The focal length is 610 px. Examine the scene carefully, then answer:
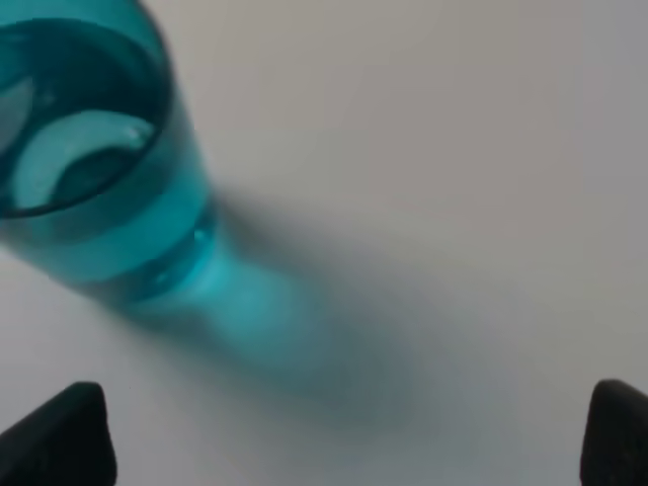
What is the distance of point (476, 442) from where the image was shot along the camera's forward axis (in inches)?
8.36

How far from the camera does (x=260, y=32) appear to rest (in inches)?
10.12

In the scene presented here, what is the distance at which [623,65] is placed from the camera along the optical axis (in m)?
0.269

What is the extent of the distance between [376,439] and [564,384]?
0.071 metres

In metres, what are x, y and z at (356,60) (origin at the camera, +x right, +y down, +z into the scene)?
(0.013, -0.077, 0.257)

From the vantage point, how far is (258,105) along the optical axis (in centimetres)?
24.7

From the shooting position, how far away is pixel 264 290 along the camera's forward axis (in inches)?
8.82

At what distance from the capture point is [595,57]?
0.269 meters

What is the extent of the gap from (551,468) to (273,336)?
0.105 meters

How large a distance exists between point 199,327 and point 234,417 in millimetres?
33

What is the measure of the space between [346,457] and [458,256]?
0.083 m

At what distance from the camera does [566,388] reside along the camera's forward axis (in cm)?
22.1

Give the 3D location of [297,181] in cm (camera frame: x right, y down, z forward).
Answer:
(-1.1, -2.4, 23.8)

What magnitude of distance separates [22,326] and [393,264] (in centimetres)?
13.2

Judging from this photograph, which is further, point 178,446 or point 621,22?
point 621,22

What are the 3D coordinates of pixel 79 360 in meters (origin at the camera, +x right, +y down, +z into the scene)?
(-0.084, 0.040, 0.212)

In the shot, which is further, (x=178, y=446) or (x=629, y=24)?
(x=629, y=24)

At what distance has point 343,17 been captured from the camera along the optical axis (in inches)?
10.34

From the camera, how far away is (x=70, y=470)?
0.309ft

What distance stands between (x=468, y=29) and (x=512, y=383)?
150mm
